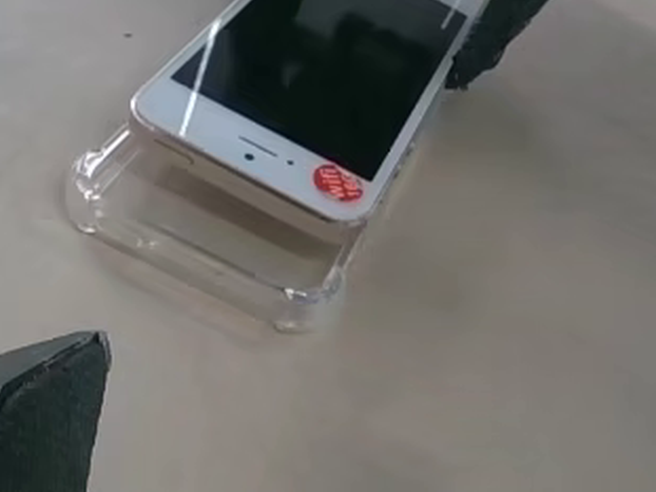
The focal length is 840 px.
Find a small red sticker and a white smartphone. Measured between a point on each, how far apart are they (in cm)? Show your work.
Small red sticker: pixel (334, 182), depth: about 17.5 cm
White smartphone: pixel (302, 98), depth: about 18.9 cm
Difference across the image: about 2.3 cm
Depth difference = 18.9 - 17.5 = 1.4 cm
Distance = sqrt(difference across the image^2 + depth difference^2) = sqrt(2.3^2 + 1.4^2) = 2.7 cm
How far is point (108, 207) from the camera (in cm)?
16.8
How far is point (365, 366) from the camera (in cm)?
16.3
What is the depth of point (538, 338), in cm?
18.2
